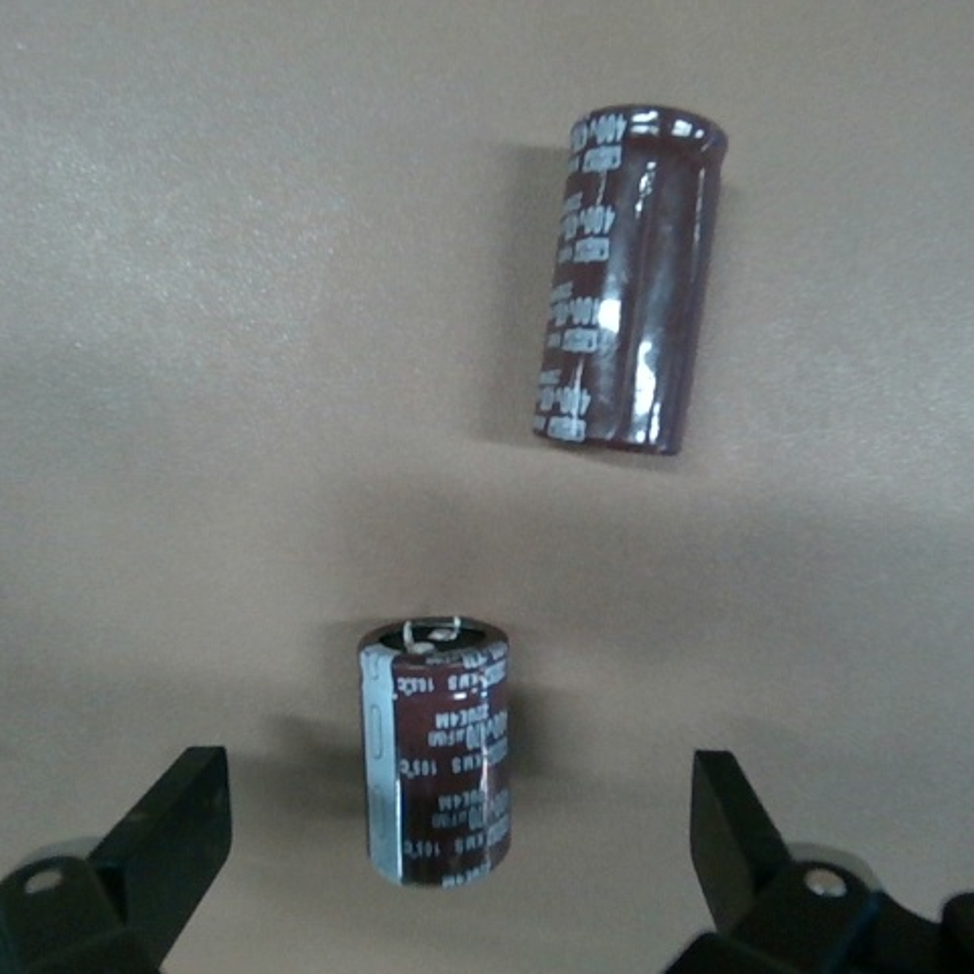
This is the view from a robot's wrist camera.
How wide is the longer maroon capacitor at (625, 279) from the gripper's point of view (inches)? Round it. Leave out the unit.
1

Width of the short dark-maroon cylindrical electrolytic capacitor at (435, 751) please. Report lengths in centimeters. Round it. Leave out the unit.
3

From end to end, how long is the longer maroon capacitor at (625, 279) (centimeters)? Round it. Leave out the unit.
6

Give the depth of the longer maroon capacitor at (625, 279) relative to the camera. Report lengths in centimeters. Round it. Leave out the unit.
14

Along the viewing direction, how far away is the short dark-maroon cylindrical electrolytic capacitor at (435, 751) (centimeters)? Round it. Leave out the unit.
15

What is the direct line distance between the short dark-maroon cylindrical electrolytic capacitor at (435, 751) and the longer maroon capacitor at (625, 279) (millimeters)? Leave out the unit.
95

